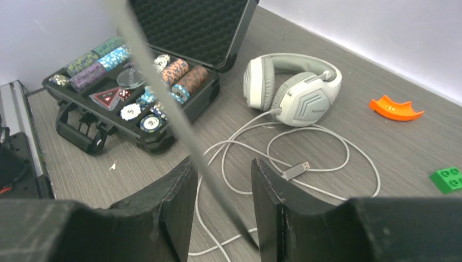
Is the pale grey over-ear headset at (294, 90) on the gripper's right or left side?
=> I'm going with right.
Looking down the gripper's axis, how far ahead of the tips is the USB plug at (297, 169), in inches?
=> Something like 4.6 inches.
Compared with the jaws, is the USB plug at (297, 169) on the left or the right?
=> That's right.
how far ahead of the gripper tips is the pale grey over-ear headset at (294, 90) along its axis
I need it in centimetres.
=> Close to 21.6 centimetres.
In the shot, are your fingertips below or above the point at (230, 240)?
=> The fingertips appear above the point at (230, 240) in the shot.
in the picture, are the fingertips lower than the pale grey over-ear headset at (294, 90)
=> Yes.
